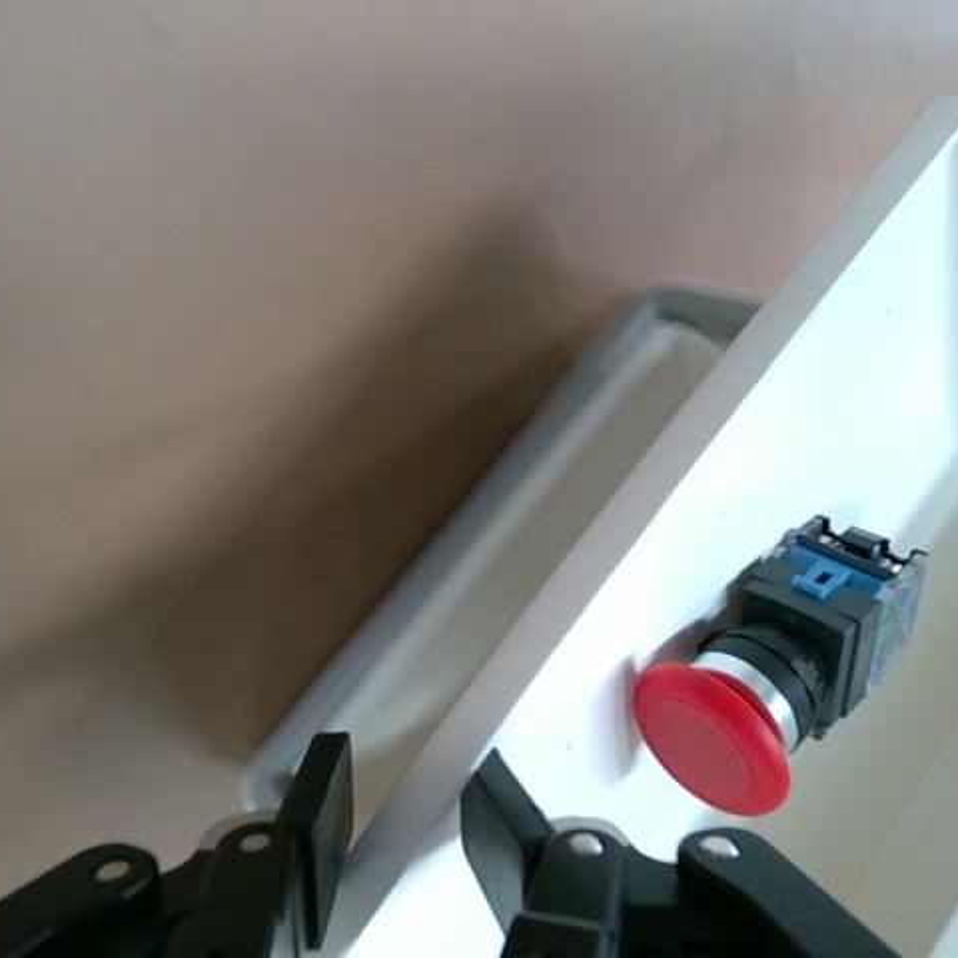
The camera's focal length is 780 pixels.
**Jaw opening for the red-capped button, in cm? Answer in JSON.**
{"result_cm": 4.6}

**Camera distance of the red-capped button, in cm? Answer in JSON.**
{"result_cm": 19.6}

